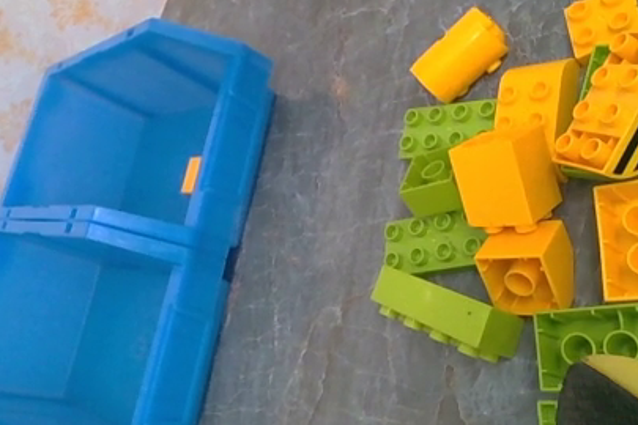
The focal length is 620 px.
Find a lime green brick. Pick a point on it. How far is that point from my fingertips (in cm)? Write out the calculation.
Where the fingertips would meet: at (261, 381), depth ≈ 9.4 cm
Lime green brick: at (441, 241), depth ≈ 31.4 cm
Ahead = object depth - fingertip depth = 31.4 - 9.4 = 22.0 cm
Right of the fingertips ≈ 9.4 cm
Down from the fingertips ≈ 1.1 cm
Straight-line distance = √(ahead² + right² + down²) = √(22.0² + 9.4² + 1.1²) = 23.9 cm
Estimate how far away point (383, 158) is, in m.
0.384
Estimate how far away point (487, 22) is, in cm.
32.8
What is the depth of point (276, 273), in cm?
41.9
